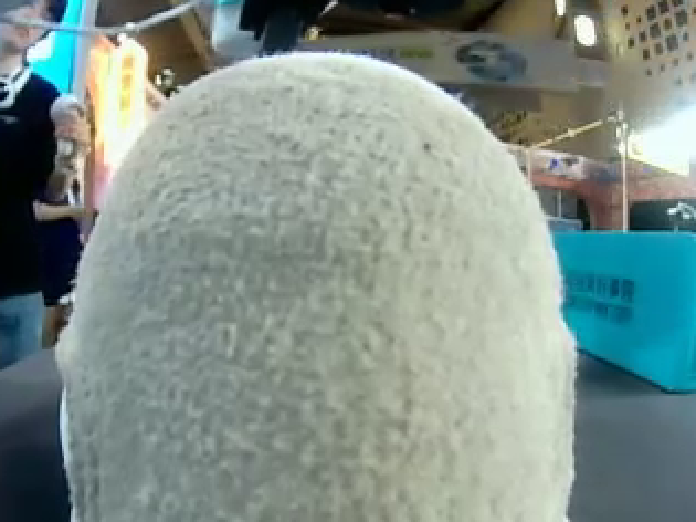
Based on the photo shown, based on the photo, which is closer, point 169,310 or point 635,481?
point 169,310

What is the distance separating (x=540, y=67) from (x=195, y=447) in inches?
268.46

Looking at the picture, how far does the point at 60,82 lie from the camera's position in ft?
4.001

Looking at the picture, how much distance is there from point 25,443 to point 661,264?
521 mm

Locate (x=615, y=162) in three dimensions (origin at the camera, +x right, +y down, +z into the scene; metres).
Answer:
(3.450, -1.452, 5.298)

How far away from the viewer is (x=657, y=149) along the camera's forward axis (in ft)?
16.326

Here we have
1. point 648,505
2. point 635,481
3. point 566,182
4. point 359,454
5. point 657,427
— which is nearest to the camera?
point 359,454

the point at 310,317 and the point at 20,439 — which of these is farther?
the point at 20,439

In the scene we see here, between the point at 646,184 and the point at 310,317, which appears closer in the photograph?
the point at 310,317

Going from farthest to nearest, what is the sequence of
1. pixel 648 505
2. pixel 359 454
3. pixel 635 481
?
pixel 635 481 > pixel 648 505 > pixel 359 454

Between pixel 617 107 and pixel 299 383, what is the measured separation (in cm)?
670.4

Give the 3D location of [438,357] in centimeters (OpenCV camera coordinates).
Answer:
(0.9, 0.9, 4.5)

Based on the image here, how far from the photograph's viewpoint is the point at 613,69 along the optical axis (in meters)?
5.215

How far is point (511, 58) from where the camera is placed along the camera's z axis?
19.206 feet

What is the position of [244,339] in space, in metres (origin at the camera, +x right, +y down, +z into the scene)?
(-0.010, 0.007, 0.043)

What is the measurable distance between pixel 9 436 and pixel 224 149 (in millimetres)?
284

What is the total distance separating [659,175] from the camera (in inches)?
196.69

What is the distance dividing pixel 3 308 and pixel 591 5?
7.149 meters

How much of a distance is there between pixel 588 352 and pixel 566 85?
6272 millimetres

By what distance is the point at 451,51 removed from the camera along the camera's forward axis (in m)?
6.152

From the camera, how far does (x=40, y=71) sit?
119.3 cm

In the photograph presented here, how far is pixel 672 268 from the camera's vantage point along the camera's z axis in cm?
34.9

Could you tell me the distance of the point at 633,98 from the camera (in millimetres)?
5087
